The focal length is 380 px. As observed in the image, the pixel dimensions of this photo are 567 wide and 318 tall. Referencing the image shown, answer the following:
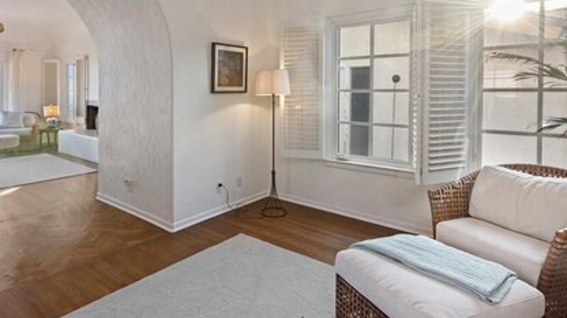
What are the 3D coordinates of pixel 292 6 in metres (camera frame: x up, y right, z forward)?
(1.74, 0.09, 4.23)

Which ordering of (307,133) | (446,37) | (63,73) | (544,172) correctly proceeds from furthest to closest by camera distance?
(63,73) → (307,133) → (446,37) → (544,172)

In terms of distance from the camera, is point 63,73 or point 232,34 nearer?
point 232,34

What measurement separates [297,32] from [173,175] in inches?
80.9

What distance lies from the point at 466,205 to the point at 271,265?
55.4 inches

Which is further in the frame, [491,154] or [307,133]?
[307,133]

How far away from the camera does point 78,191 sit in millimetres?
4631

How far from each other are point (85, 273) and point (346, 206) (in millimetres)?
2511

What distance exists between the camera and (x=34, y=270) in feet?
8.68

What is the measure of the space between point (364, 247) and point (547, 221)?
1.08 meters

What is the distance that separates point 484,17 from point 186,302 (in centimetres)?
316

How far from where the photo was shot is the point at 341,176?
409 centimetres

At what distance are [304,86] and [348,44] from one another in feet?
2.08

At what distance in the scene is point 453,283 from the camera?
172 centimetres

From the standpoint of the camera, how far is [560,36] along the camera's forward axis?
299 centimetres

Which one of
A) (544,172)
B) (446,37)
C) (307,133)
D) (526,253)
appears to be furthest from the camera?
(307,133)

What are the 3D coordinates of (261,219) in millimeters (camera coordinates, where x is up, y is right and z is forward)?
(-589, -240, 3882)

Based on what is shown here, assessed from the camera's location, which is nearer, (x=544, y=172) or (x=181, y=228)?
(x=544, y=172)

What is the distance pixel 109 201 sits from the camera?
4191mm

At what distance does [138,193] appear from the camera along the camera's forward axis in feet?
12.6

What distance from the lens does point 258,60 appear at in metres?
4.19

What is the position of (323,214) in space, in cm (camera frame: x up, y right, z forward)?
(-57, 40, 410)

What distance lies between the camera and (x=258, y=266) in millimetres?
2840
